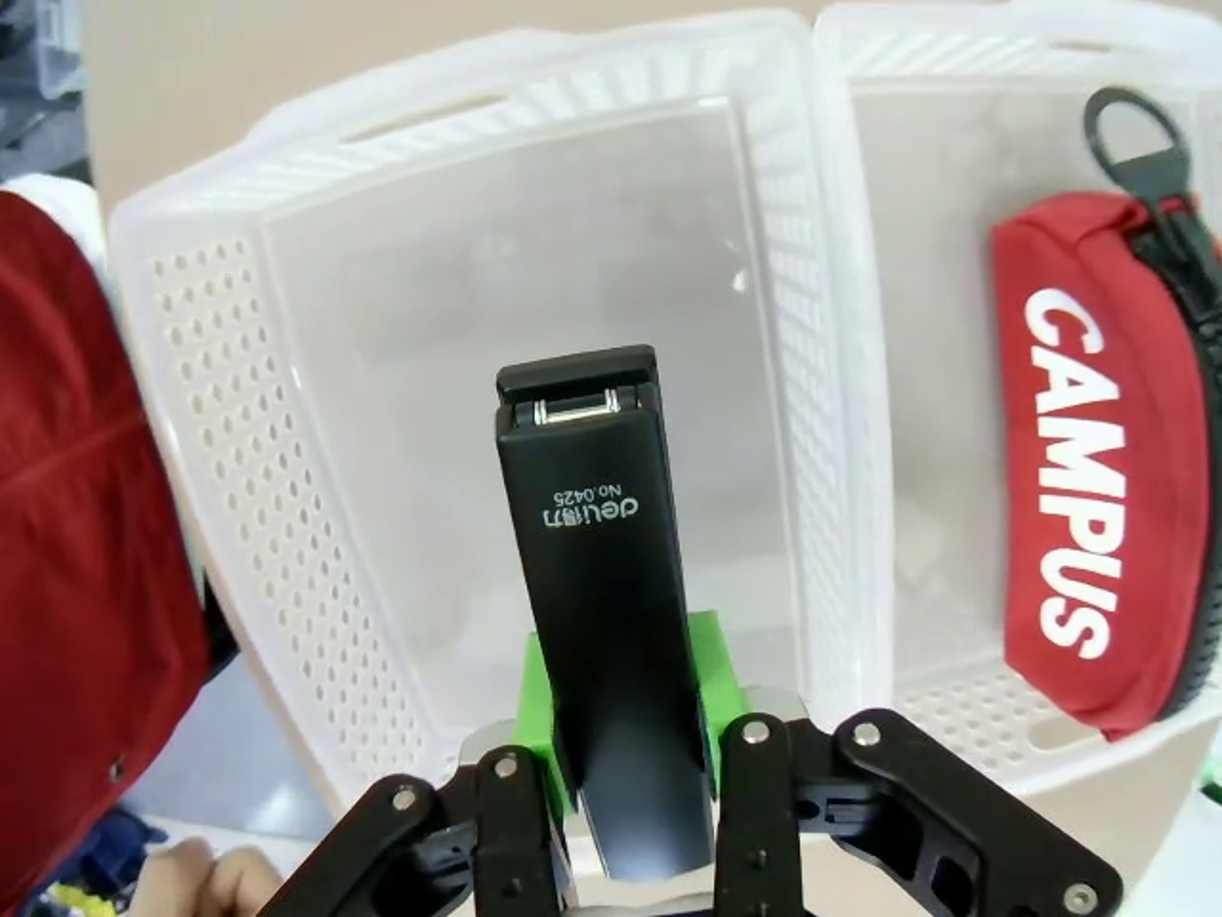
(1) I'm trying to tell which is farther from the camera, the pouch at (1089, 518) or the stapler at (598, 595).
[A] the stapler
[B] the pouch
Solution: B
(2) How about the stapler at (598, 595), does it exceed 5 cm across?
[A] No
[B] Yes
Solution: A
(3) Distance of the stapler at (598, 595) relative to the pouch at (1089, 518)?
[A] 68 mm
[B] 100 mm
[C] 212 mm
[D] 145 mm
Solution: C
